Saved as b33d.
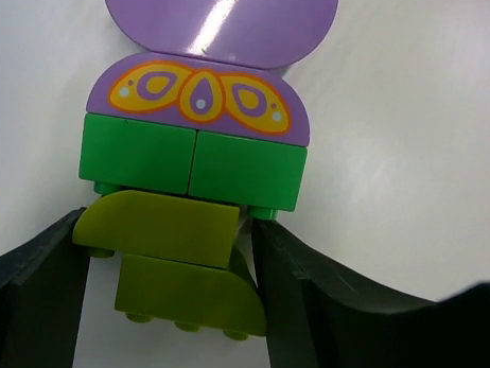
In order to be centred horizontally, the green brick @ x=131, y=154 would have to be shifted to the right.
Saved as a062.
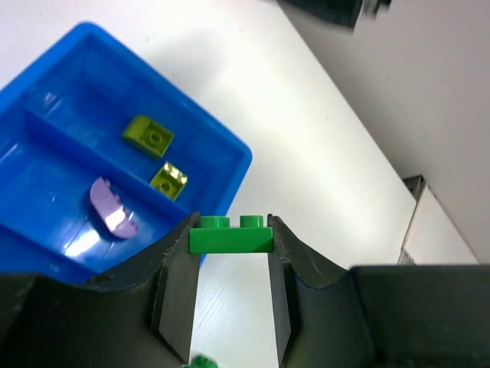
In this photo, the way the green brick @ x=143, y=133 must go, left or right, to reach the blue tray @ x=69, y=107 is left.
